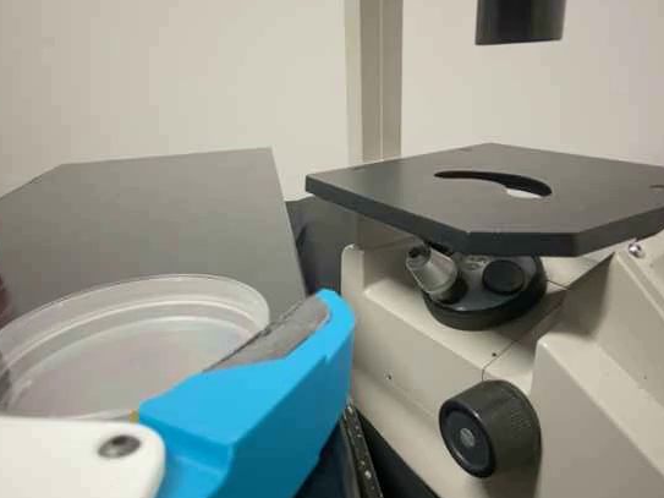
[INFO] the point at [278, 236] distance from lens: 32.7 cm
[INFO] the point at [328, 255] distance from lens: 64.7 cm
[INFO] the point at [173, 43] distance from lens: 89.8 cm
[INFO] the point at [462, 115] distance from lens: 92.5 cm
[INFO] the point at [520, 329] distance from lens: 31.7 cm
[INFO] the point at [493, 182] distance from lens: 32.7 cm
